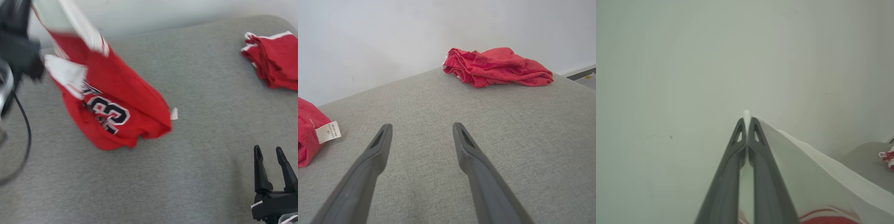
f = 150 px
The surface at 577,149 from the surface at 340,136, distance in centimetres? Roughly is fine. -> 32 cm
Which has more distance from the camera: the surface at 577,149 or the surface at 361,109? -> the surface at 361,109
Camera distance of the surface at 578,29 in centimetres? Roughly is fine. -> 74 cm
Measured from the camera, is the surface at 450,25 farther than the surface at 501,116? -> yes
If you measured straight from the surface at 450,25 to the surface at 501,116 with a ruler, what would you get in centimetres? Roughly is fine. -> 46 cm
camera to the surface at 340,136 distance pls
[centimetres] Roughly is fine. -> 23 cm
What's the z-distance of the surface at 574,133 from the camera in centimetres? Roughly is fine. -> 19 cm
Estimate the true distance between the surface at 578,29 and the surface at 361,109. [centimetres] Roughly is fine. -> 94 cm
